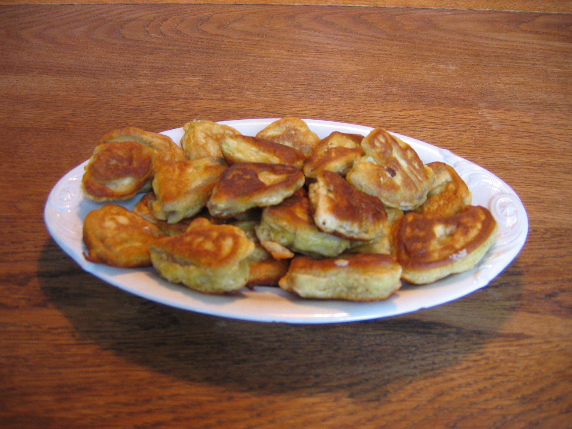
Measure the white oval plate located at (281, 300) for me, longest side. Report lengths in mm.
329 millimetres
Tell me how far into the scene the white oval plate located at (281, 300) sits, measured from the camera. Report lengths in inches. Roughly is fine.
15 inches
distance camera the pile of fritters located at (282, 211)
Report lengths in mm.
412 millimetres
